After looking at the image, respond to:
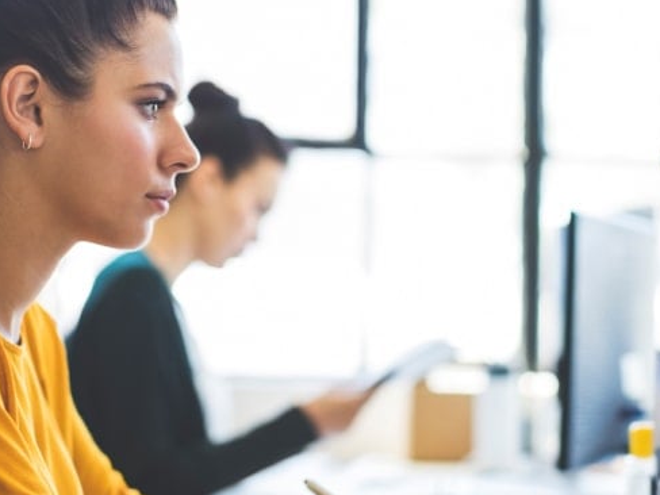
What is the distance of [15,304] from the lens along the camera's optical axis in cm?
103

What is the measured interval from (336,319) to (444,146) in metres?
0.75

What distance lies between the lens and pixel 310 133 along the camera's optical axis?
3.65m

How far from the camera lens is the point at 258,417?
353 cm

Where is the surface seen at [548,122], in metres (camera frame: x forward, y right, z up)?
(3.69, 0.80, 0.46)

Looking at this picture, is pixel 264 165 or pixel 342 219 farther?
pixel 342 219

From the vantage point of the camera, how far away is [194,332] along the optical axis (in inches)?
142

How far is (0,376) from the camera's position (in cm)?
90

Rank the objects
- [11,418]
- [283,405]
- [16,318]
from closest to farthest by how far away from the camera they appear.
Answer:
[11,418], [16,318], [283,405]

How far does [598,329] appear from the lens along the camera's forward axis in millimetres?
1806

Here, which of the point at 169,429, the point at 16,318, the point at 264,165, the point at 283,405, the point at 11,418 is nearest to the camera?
the point at 11,418

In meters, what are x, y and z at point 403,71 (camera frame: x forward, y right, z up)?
(3.68, 0.27, 0.64)

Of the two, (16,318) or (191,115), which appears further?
(191,115)

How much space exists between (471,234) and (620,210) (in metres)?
1.33

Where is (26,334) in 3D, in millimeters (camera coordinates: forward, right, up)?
(1174, -354, -102)

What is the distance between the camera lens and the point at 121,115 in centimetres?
100

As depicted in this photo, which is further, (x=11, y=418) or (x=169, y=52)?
(x=169, y=52)

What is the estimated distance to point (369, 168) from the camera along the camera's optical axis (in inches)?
144

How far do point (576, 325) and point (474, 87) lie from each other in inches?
83.6

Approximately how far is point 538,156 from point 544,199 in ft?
0.52

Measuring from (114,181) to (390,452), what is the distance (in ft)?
8.54

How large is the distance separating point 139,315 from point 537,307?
224cm

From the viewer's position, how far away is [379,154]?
3654mm
